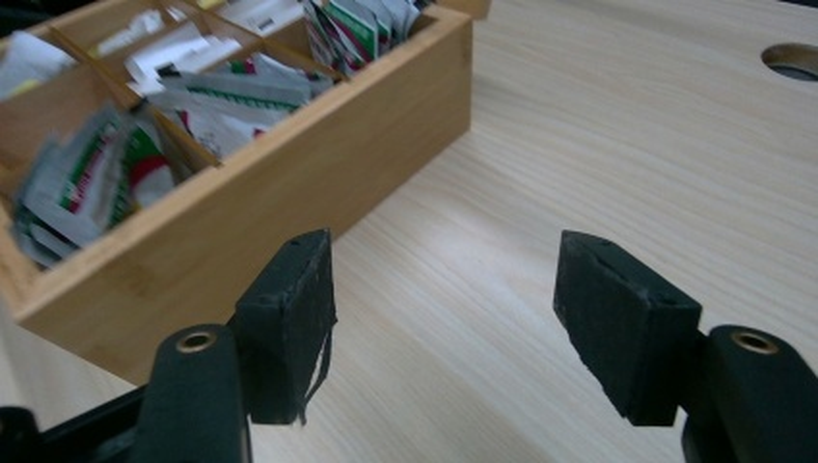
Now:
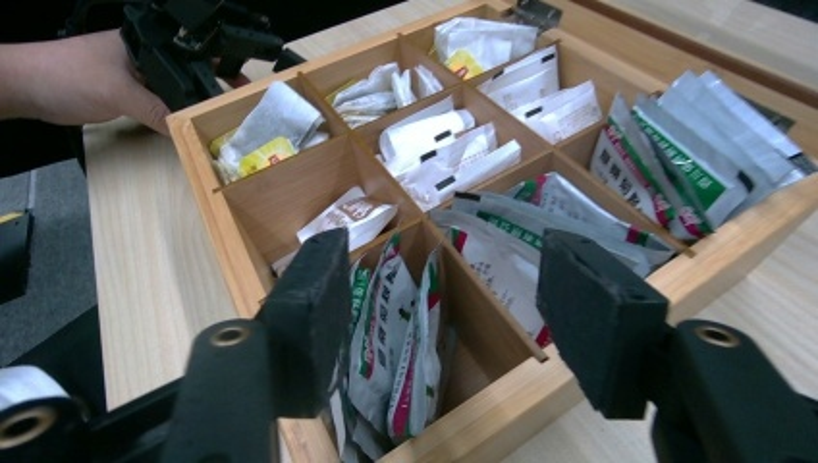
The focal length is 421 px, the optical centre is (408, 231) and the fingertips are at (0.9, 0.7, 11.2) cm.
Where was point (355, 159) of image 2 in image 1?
[110, 89]
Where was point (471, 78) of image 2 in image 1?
[212, 6]
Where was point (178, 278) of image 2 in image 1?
out of view
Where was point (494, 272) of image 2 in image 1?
[217, 138]
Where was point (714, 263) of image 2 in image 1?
[364, 82]
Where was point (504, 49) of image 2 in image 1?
out of view
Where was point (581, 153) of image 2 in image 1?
[297, 42]
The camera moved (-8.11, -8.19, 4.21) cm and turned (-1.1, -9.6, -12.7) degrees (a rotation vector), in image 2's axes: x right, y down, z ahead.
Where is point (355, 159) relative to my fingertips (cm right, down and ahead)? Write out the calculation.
Same point in image 1: (110, 89)
Lens distortion: small
With the camera's turn undone = (110, 89) rotated by (1.1, 9.6, 12.7) degrees = (238, 43)
Parallax in x = 238 - 355 = -117 px
Pixels from centre = 238 - 408 = -170 px
Depth = (focal length * move right - pixels from centre * move ahead) / parallax = (421 * (-8.11) - (-170) * 4.21) / (-117) = (-3414.31 - (-715.7)) / (-117) = -2698.61 / (-117) = 23.1 cm
Right of the camera = (x - centre x) * depth / focal length = (355 - 408) * 23.1 / 421 = -2.9 cm
Down from the camera = (y - centre y) * depth / focal length = (159 - 231) * 23.1 / 421 = -4.0 cm
Offset = (right, down, depth) - fingertips = (-2.9, -4.0, 23.1) - (0.9, 0.7, 11.2) = (-3.8, -4.7, 11.9) cm
Between the fingers? no
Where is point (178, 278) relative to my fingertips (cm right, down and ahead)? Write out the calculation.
Same point in image 1: out of view, so can't triangulate
Estimated depth ~ 25.8 cm
Right of the camera ~ -14.2 cm
Down from the camera ~ 3.0 cm
Offset = (right, down, depth) - fingertips = (-14.2, 3.0, 25.8) - (0.9, 0.7, 11.2) = (-15.1, 2.3, 14.6) cm
Between the fingers? no
